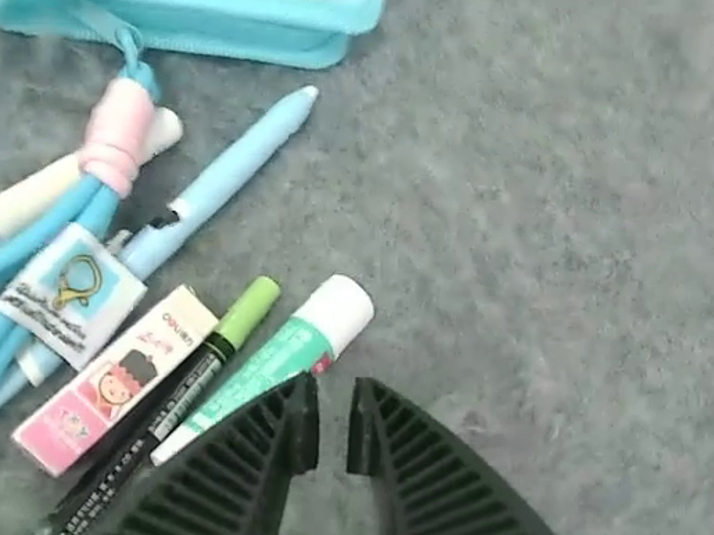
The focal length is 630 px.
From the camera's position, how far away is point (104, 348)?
0.180m

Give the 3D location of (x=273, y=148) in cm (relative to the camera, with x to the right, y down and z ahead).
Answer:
(-2.9, -4.1, 21.8)

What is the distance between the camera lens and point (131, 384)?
0.169m

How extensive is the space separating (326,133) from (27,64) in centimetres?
9.9

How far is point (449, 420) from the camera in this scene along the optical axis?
22.7 centimetres

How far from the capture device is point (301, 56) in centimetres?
23.2

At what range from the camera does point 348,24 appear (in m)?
0.223

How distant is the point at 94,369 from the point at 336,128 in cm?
12.3

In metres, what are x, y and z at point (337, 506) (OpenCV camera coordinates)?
(-0.006, 0.077, 0.200)

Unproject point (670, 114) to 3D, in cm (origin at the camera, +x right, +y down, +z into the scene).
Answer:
(15.9, -7.8, 32.5)

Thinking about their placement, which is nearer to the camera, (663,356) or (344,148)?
(344,148)

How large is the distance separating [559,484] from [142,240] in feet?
0.579

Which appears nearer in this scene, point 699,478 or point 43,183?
point 43,183

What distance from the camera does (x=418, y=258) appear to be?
9.41 inches

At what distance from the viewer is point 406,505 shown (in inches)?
3.65

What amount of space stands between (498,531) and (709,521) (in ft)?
0.780

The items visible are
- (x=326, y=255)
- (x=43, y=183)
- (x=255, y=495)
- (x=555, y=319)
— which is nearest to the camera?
(x=255, y=495)

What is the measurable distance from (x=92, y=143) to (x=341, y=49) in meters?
0.103

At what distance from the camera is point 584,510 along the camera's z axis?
0.242m

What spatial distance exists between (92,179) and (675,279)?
0.842ft

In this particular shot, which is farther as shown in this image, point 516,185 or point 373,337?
point 516,185

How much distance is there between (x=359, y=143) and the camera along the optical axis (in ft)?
0.787

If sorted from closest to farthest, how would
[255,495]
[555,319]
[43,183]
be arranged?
[255,495] < [43,183] < [555,319]
